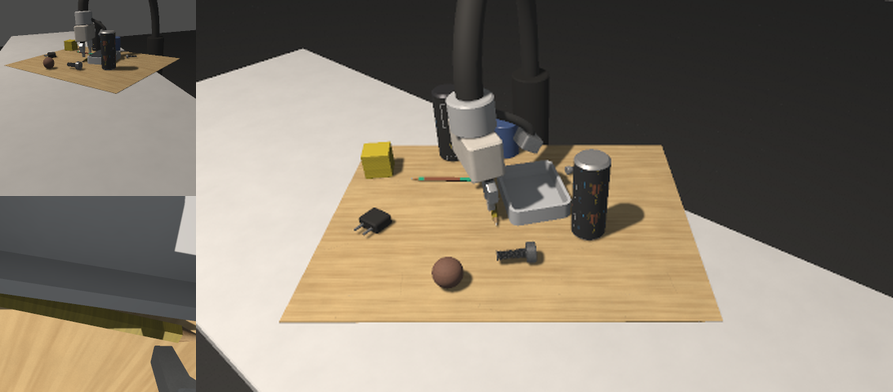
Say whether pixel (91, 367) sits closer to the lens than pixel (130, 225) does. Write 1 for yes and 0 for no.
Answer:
0
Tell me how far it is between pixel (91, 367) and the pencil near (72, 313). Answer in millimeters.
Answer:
46
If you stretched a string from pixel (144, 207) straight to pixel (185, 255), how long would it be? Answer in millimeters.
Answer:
26
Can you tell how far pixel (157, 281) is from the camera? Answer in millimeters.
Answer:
95
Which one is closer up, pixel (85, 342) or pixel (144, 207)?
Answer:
pixel (144, 207)
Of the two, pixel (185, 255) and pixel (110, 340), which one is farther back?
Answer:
pixel (110, 340)
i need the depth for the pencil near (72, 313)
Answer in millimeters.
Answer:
99
